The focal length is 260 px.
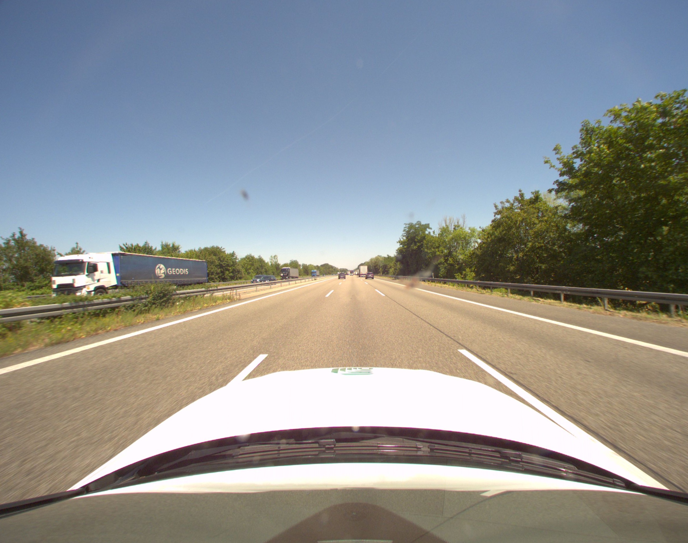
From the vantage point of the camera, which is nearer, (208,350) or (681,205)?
(208,350)

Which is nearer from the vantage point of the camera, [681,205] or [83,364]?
[83,364]

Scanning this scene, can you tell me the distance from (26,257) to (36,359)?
3268 centimetres

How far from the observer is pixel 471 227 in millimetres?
37614

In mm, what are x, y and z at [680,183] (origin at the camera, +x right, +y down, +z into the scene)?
(12805, -3311, 9923)

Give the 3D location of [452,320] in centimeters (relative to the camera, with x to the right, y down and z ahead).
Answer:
(321, 154, 794)

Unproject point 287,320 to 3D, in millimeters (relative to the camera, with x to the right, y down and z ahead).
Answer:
(-1958, 1621, 8272)

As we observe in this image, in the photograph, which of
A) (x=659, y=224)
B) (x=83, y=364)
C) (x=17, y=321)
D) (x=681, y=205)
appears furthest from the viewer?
(x=659, y=224)

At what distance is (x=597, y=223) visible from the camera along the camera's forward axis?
1362 cm

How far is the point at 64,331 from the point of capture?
252 inches

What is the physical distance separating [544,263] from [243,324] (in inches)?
898

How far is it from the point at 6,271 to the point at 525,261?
48798 millimetres

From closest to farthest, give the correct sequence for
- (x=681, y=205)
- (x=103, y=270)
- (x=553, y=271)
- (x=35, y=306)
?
1. (x=35, y=306)
2. (x=681, y=205)
3. (x=553, y=271)
4. (x=103, y=270)

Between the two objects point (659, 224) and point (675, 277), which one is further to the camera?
point (659, 224)

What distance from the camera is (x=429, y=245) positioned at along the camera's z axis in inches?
1742

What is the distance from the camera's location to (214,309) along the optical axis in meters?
11.0

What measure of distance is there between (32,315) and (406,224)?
4893 cm

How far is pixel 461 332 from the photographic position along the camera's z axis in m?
6.27

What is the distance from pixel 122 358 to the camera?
4.72m

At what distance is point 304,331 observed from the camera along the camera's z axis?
667cm

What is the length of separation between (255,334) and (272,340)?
82 cm

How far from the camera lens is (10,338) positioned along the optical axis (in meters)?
5.73

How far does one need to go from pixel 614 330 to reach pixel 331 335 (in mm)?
6917
